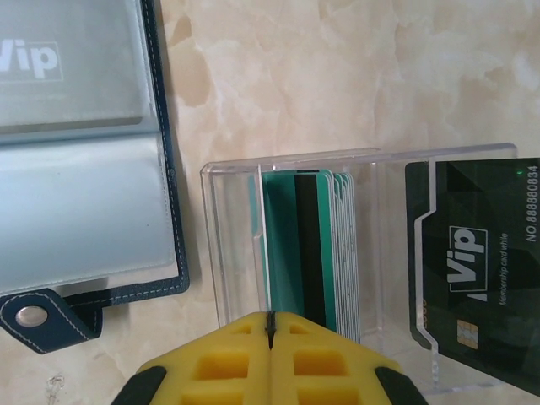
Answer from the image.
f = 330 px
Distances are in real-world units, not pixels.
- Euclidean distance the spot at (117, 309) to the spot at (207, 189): 7.2 cm
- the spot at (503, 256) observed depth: 12.5 cm
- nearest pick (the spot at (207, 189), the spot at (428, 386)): the spot at (207, 189)
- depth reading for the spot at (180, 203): 15.9 cm
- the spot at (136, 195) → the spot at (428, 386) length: 20.6 cm
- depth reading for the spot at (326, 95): 17.1 cm
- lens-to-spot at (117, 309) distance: 15.8 cm
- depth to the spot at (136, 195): 14.0 cm
